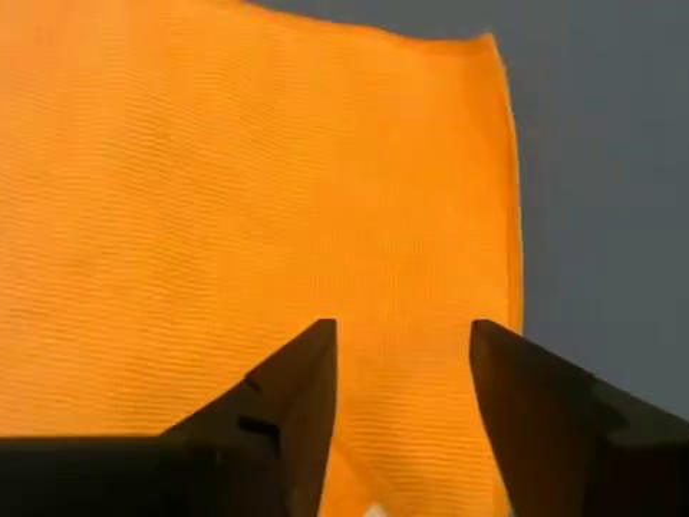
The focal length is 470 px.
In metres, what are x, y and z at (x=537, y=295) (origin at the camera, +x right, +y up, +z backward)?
(0.068, -0.013, -0.161)

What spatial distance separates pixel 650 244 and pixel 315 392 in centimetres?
15.7

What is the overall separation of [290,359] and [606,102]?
18.5cm

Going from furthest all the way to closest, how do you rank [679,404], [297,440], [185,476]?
1. [679,404]
2. [297,440]
3. [185,476]

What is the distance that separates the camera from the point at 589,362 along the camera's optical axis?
0.16 metres

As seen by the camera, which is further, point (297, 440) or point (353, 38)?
point (353, 38)

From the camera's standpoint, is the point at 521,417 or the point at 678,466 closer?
the point at 678,466

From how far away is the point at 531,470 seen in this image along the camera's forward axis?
0.247 feet

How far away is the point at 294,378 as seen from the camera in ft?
0.24

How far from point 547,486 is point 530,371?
0.057ft

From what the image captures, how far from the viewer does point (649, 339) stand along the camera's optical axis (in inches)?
6.39

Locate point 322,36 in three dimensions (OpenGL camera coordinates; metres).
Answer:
(-0.009, 0.087, -0.183)

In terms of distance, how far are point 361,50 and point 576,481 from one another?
16.7 centimetres

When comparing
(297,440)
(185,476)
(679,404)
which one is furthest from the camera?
(679,404)

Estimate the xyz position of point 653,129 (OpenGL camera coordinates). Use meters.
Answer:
(0.131, 0.054, -0.193)

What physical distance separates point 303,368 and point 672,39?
243mm

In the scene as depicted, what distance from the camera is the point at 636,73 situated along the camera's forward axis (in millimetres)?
203

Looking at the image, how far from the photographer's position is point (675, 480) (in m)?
0.05

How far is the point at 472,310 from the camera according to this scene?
158 millimetres

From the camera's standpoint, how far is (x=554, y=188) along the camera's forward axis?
175 millimetres

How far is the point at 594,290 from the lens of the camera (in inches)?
6.46

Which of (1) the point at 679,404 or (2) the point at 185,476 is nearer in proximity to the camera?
(2) the point at 185,476
